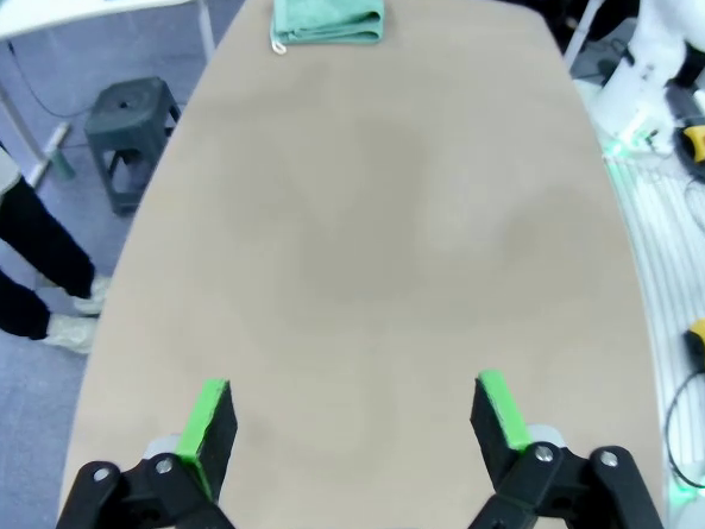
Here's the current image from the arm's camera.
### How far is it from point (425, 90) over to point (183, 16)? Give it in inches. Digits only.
93.5

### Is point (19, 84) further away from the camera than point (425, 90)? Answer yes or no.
yes

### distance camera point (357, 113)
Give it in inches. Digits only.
21.4

